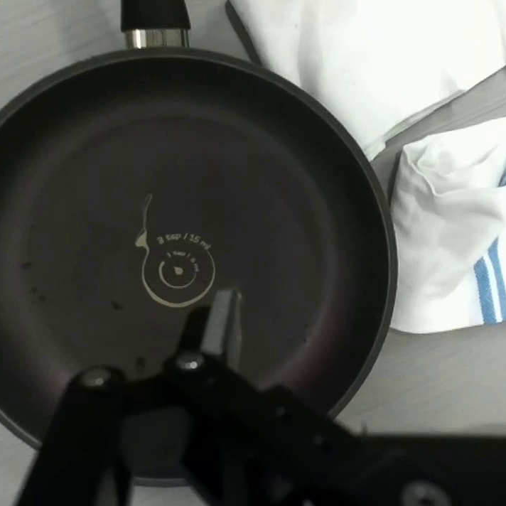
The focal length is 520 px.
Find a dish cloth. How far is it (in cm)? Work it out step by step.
Pixel: (497, 238)
Opposite edges: (479, 125), (501, 321)
Size in pixels = √((501 - 479)² + (321 - 125)²) = 197 px
Real size ≈ 15.6 cm
Depth = focal length × real size / size in pixels = 520 × 15.6 / 197 = 41.2 cm
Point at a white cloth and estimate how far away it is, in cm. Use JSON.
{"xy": [384, 53], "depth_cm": 37.4}
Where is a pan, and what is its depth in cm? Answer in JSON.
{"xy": [163, 183], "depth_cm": 39.6}
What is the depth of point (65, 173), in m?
0.386
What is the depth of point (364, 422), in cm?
47.1
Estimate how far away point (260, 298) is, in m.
0.425
